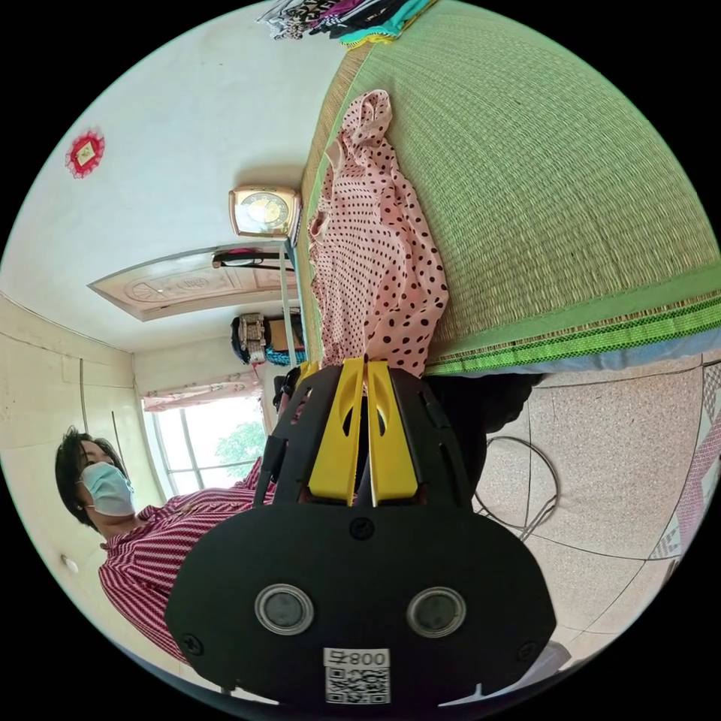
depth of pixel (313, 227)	0.63 metres
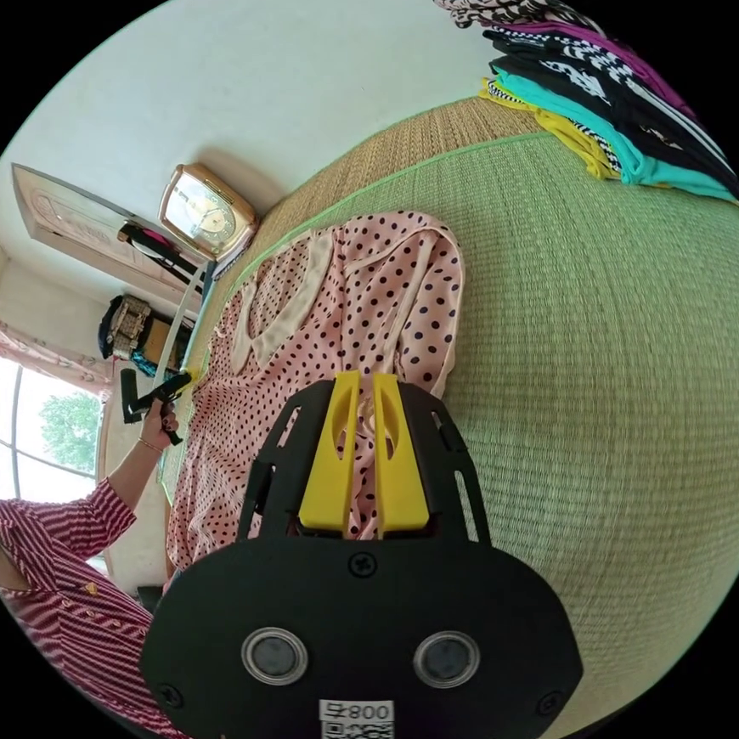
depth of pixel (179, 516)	0.38 metres
